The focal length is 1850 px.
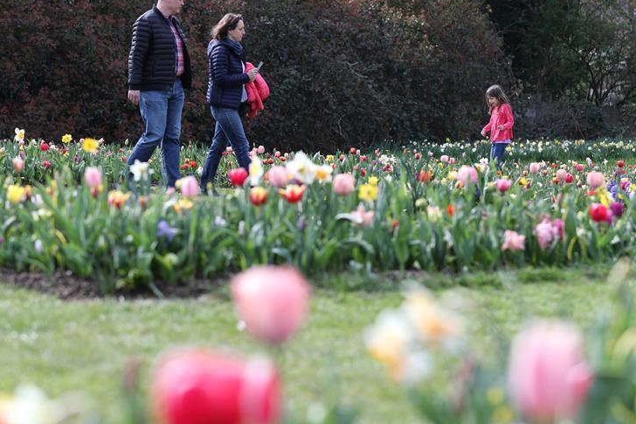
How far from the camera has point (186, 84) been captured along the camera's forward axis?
49.2ft

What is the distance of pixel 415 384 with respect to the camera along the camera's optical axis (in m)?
3.57

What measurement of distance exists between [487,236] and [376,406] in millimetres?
4225

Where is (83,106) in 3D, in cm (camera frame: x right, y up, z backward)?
(-340, 153, -2678)

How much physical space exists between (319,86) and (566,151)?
4395 mm

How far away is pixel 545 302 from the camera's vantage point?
7816mm

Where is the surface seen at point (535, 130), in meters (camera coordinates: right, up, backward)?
(5.07, 1.91, -43.32)

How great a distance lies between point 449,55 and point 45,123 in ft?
46.4

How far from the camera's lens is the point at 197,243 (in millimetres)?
8611

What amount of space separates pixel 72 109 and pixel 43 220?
57.9 feet

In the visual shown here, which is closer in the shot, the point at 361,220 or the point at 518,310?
the point at 518,310

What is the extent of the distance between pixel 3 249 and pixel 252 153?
22.7 feet

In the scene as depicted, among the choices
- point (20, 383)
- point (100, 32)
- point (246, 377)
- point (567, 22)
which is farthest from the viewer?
point (567, 22)

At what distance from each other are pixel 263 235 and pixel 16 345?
2666 millimetres

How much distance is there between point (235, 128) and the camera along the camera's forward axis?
587 inches

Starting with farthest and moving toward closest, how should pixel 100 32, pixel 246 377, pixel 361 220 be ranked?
pixel 100 32, pixel 361 220, pixel 246 377

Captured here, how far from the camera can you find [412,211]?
10.7 metres

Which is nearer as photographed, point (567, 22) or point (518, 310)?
point (518, 310)

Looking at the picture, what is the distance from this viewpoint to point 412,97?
120 ft

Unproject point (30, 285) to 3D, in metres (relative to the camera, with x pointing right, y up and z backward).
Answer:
(-1.29, -0.33, -8.27)

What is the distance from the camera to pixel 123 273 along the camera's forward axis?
8.15 m

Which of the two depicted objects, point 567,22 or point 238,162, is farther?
point 567,22

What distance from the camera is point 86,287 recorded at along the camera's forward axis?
8.14 meters
